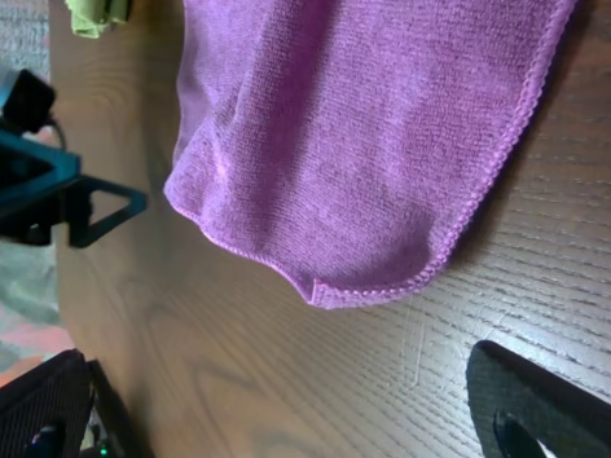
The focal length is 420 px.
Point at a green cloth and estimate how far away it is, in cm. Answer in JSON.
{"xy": [89, 13], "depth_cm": 39.7}
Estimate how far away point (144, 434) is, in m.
0.469
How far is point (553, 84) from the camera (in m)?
0.120
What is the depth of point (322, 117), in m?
0.197
